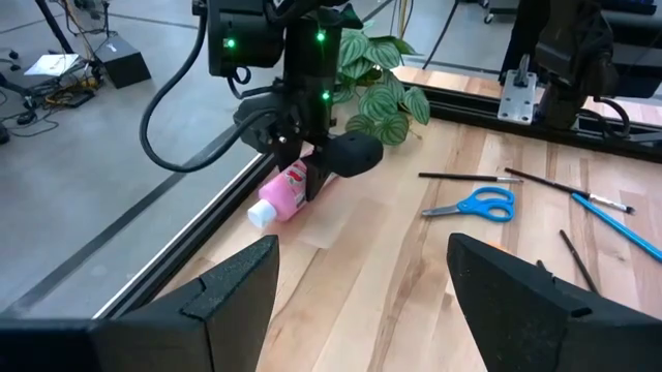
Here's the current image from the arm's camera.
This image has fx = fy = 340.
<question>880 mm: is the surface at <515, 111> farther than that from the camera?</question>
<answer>no</answer>
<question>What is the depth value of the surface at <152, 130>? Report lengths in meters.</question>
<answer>about 2.192 m</answer>
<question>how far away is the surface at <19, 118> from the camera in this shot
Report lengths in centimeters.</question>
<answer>about 234.7 cm</answer>
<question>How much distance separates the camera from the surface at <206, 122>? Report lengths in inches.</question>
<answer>about 87.6 in</answer>
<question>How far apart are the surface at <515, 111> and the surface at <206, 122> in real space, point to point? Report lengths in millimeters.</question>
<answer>about 2061 mm</answer>
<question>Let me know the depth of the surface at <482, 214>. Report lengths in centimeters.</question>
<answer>about 41.2 cm</answer>
